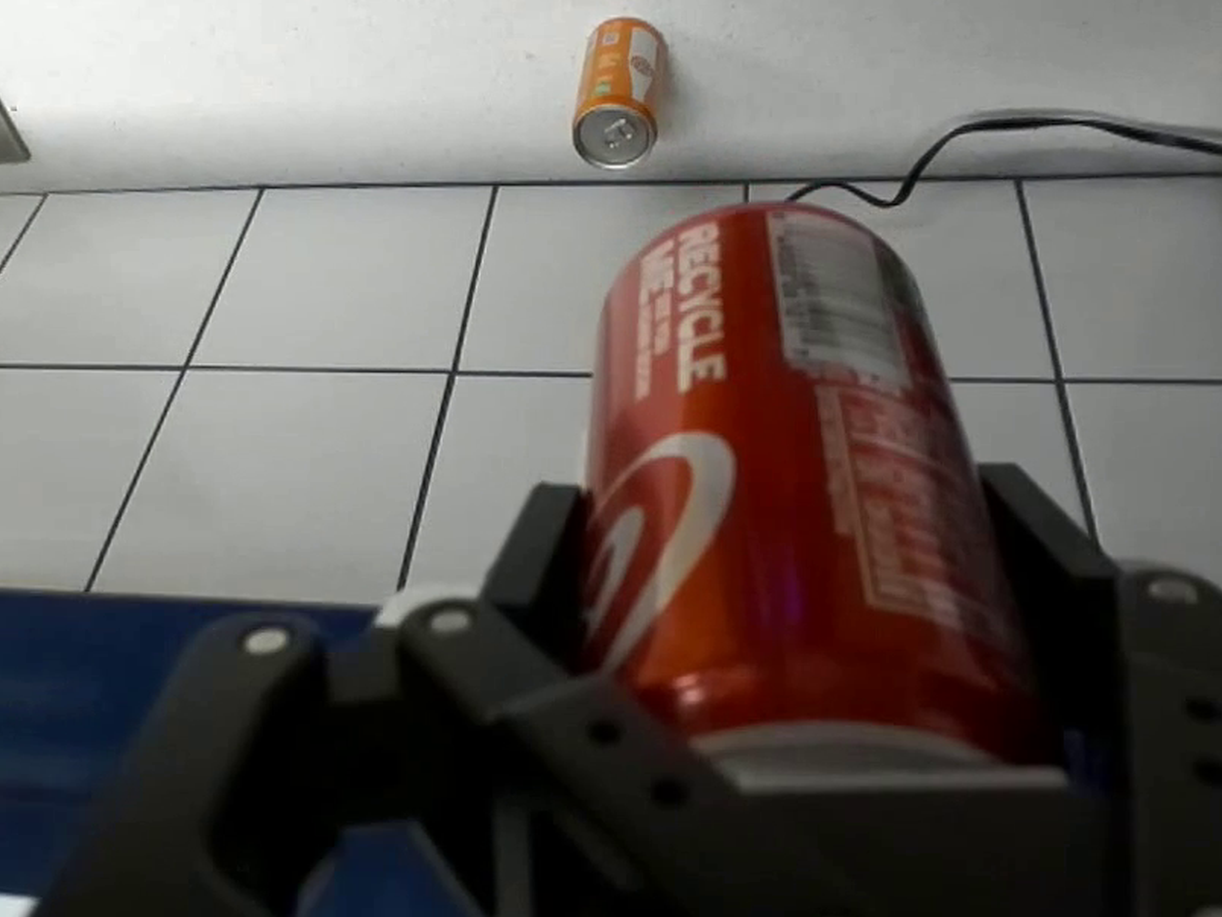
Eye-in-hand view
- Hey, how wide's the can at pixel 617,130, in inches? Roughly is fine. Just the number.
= 2
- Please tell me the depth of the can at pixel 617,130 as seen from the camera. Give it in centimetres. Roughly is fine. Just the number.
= 74
